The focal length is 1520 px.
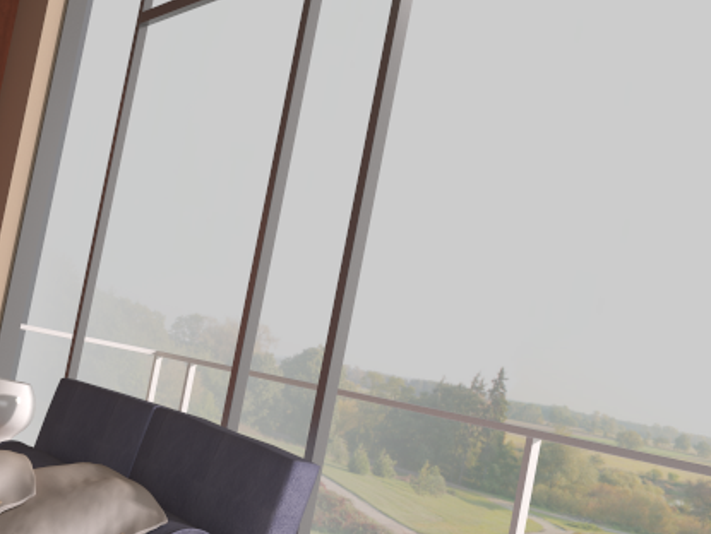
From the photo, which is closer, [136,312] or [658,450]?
[658,450]

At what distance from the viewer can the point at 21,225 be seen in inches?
271

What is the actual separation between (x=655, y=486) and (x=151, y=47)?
10.5 metres

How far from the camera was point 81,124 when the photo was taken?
2504cm

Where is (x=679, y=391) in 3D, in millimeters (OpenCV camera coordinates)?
(4657, 1801, 22756)

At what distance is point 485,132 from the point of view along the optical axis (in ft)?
77.8

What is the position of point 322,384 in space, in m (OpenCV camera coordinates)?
(-0.09, 0.31, 4.06)

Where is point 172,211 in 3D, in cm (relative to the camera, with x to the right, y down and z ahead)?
(-298, -91, 2455)

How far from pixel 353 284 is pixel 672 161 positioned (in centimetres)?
1969

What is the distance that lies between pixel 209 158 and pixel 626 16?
22.3 feet

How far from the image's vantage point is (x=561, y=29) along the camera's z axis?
2368 cm

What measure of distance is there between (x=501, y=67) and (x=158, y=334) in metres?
6.84

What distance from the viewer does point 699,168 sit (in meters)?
23.1

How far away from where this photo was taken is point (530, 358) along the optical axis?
23.2m

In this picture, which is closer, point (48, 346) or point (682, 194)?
point (682, 194)

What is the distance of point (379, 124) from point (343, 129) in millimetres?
20150

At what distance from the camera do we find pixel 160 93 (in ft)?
81.4

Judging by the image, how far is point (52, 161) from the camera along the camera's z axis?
6921 millimetres

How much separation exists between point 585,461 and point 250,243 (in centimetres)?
611

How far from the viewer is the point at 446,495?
76.1 ft

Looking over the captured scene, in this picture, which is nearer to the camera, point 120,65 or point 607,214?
point 607,214
